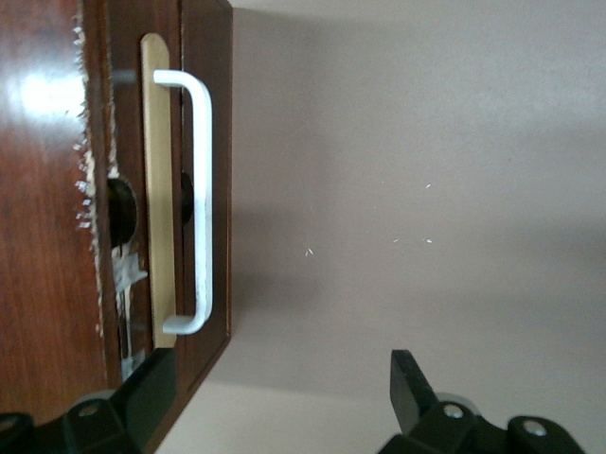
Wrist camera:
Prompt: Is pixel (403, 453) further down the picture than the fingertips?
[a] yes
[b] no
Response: a

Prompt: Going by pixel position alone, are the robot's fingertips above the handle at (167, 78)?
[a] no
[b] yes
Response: a

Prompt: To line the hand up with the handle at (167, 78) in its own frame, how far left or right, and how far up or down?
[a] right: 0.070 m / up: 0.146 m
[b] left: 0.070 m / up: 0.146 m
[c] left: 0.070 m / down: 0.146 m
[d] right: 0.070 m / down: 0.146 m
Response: b

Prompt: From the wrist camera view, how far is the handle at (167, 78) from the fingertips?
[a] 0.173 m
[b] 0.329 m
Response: a

